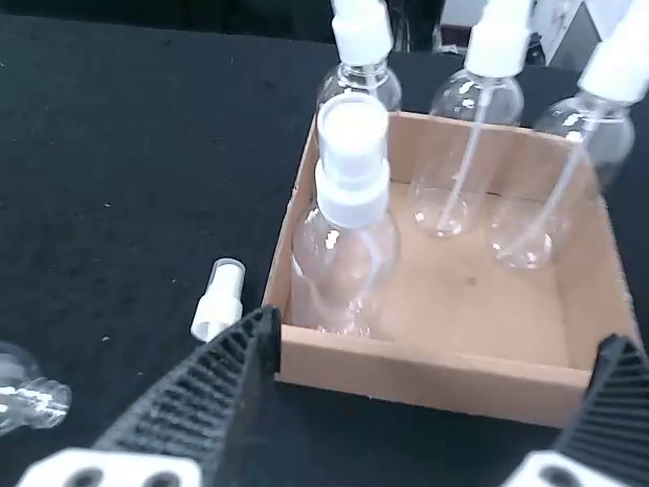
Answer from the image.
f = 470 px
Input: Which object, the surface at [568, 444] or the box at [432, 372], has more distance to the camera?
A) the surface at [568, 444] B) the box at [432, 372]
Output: B)
